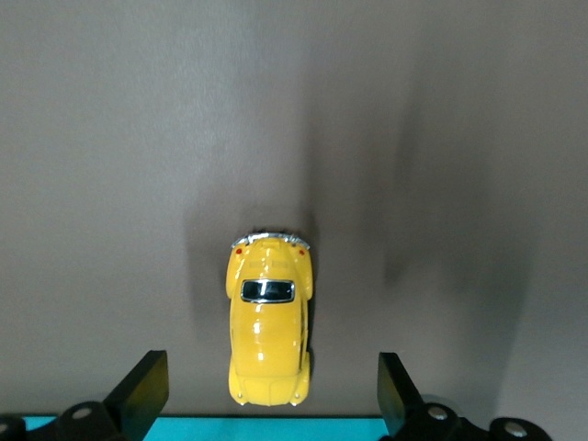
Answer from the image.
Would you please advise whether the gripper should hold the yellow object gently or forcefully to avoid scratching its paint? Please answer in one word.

Gently

depth check: the point at (139,369) vs the point at (77,153), which is farther

the point at (77,153)

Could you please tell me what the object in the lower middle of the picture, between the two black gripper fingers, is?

It is a yellow toy car.

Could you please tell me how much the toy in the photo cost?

I'm sorry, but the photo can't tell me its price.

How far is the yellow beetle car located at (268,317) from me, looking through this camera?

17.7 cm

